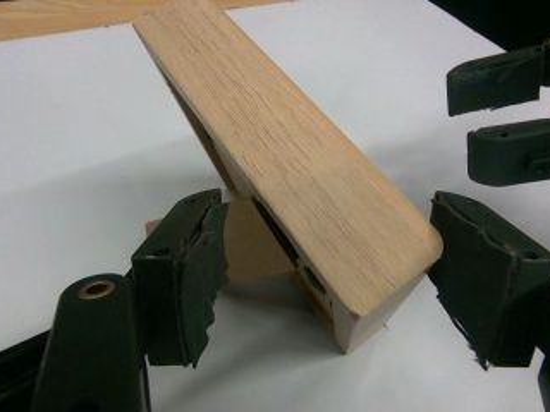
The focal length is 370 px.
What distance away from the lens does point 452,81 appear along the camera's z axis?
16.7cm

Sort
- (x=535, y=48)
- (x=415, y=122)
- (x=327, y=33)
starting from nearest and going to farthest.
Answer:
(x=535, y=48) < (x=415, y=122) < (x=327, y=33)

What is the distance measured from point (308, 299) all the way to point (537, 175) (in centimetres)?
12.0

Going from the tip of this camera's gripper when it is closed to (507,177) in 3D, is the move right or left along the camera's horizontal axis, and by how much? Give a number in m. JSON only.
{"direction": "right", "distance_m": 0.073}

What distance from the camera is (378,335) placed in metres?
0.19

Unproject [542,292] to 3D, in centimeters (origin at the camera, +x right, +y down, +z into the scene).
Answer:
(4.8, 1.5, 6.4)

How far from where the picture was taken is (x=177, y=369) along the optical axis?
6.64 inches

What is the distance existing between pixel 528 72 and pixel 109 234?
0.718 feet

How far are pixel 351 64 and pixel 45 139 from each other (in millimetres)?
265

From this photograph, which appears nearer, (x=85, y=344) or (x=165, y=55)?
(x=85, y=344)

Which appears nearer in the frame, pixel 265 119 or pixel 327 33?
pixel 265 119

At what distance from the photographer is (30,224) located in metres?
0.20

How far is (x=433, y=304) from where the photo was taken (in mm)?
211

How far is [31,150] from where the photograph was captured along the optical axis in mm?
229

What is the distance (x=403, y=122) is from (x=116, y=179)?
22.8cm

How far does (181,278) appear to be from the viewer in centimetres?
7.0

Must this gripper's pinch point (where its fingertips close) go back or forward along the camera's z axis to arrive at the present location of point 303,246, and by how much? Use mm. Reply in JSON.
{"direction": "back", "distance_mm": 24}

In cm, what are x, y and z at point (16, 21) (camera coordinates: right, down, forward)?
(-22.6, -16.2, 33.6)

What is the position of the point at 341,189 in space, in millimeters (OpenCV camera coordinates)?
(17, -4, 93)

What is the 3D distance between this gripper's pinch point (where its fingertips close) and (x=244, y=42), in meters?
0.06

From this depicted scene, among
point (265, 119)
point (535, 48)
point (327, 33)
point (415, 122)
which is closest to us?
point (265, 119)

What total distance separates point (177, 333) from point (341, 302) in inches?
1.37

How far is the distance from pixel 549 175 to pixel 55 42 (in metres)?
0.34

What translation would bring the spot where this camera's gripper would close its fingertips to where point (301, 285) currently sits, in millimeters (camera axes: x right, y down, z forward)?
(0, 42, 93)

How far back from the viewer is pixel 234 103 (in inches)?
4.26

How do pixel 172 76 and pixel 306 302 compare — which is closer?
pixel 172 76

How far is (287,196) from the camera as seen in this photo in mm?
93
